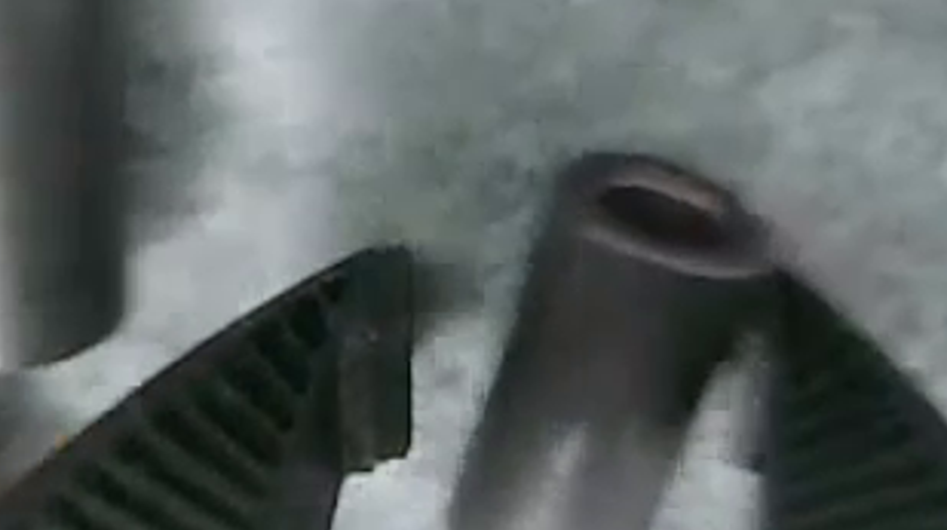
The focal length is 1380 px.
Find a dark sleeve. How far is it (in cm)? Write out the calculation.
Position in the image: (602, 375)
Edge pixels: (507, 349), (694, 417)
Size in the image = √((694 - 507)² + (417 - 349)²) = 199 px
Physical size ≈ 1.6 cm
Distance = focal length × physical size / size in the image = 1380 × 1.6 / 199 = 11.1 cm
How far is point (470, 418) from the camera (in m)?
0.126
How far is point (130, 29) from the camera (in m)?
0.113
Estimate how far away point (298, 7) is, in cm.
11.2
